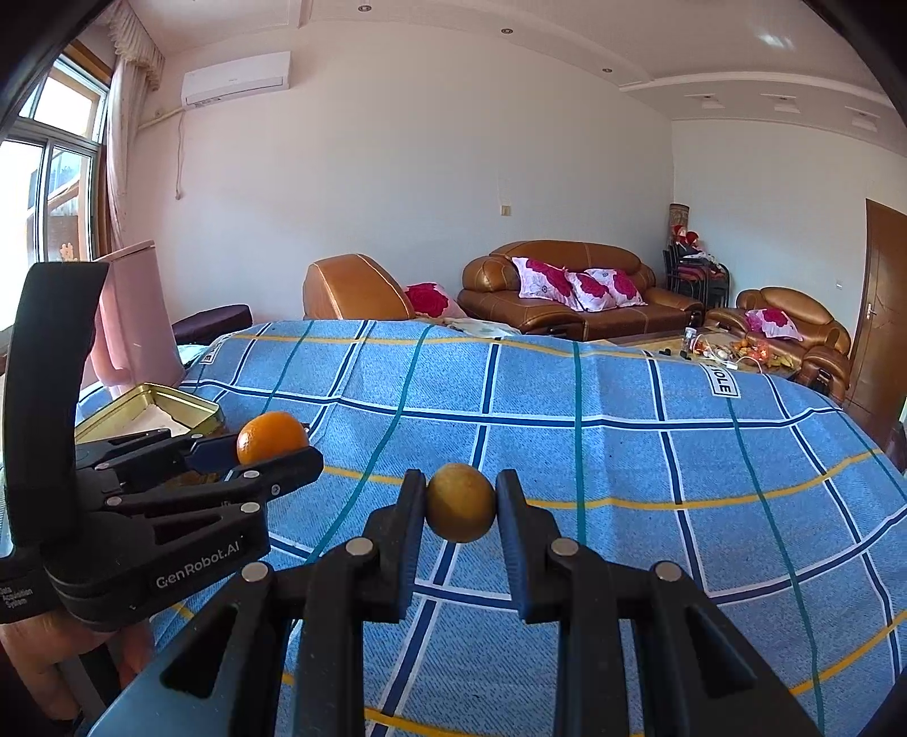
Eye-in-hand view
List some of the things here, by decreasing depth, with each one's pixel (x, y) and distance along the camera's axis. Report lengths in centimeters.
- pink floral pillow: [625, 293]; 251.9 cm
- brown leather sofa: [490, 291]; 241.8 cm
- pink floral pillow: [593, 295]; 232.0 cm
- pink floral pillow: [538, 279]; 225.5 cm
- pink floral pillow: [428, 299]; 194.1 cm
- brown leather sofa: [346, 286]; 124.5 cm

